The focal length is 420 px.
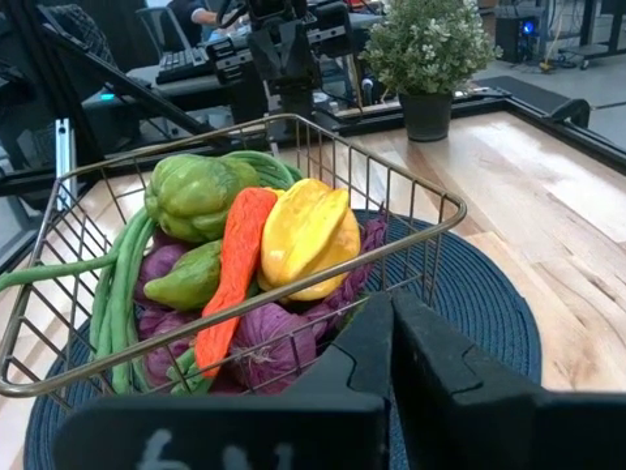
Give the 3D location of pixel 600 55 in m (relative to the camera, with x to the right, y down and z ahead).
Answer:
(3.128, -1.956, 4.339)

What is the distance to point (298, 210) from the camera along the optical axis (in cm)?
28.9

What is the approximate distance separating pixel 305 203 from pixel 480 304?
0.535 feet

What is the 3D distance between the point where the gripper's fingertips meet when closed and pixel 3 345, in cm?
16.4

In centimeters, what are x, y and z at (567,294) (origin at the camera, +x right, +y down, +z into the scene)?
(20.4, 4.8, 32.2)

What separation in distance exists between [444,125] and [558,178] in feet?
0.684

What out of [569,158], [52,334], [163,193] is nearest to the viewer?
[163,193]

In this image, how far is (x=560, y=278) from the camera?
0.339 meters

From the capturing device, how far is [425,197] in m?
0.501

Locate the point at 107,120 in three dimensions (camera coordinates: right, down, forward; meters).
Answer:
(-0.509, -0.285, 1.100)

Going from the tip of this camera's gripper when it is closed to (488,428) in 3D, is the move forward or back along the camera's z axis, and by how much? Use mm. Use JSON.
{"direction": "back", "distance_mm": 62}

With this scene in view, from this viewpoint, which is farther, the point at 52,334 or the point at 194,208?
the point at 52,334

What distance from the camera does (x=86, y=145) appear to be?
74.0 centimetres

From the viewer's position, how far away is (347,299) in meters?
0.277

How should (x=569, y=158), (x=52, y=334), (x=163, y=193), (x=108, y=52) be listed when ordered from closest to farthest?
(x=163, y=193), (x=52, y=334), (x=569, y=158), (x=108, y=52)

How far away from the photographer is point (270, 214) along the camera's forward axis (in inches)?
11.19

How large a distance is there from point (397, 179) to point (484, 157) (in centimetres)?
13.4

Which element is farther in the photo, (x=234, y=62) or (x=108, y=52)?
(x=108, y=52)

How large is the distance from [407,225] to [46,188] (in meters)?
0.667

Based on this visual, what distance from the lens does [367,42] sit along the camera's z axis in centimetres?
62.4

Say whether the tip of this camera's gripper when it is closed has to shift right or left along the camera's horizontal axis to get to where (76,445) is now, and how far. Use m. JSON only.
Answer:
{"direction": "left", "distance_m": 0.041}

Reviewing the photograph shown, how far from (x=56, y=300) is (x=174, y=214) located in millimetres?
237

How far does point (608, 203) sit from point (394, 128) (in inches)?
15.85

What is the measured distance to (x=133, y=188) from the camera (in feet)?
2.287

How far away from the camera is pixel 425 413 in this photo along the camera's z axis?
7.0 cm

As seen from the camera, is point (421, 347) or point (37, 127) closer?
point (421, 347)

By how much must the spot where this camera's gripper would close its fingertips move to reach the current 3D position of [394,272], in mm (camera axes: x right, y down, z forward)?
(56, 15, 278)
